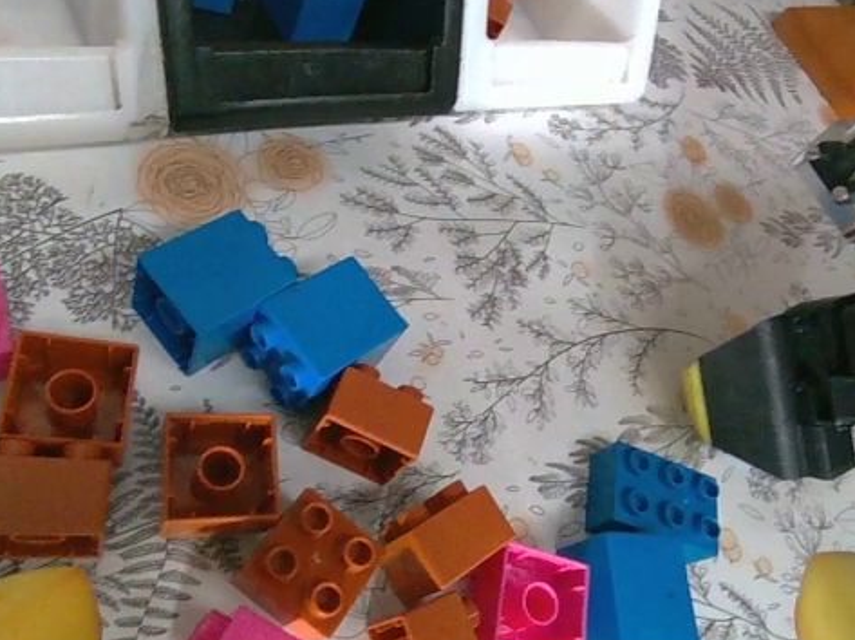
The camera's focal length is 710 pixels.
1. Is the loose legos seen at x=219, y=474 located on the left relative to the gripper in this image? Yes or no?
Yes
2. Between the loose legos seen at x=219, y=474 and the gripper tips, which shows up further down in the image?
The gripper tips
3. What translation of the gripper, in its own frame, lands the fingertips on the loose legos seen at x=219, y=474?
Left 2.6 inches, down 2.2 inches and forward 4.0 inches
